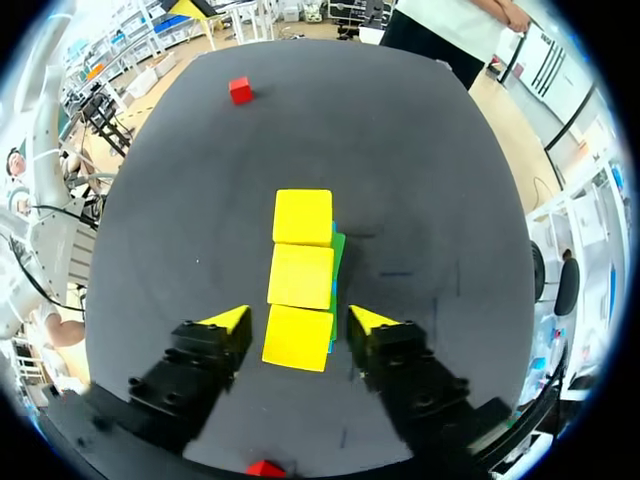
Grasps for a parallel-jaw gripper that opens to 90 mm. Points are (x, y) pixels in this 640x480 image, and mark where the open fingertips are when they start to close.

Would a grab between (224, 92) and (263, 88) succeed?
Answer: Yes

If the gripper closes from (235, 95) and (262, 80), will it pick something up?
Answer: No

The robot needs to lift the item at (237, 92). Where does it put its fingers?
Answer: [[226, 99], [257, 90]]

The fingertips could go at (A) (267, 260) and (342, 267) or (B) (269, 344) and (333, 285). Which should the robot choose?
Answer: A

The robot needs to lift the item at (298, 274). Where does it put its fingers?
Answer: [[261, 278], [346, 284]]

